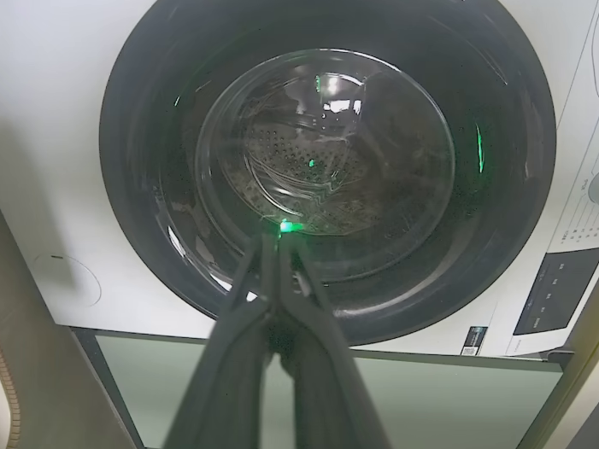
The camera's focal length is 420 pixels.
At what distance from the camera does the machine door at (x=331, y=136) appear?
46.5 cm.
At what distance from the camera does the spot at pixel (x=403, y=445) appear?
82.2 cm.
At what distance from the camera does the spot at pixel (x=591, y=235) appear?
49.2 cm.
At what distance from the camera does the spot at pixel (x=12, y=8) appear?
40.7 cm.
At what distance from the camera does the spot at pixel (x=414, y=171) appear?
46.3 cm.
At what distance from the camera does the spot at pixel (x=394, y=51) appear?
36.9 cm.
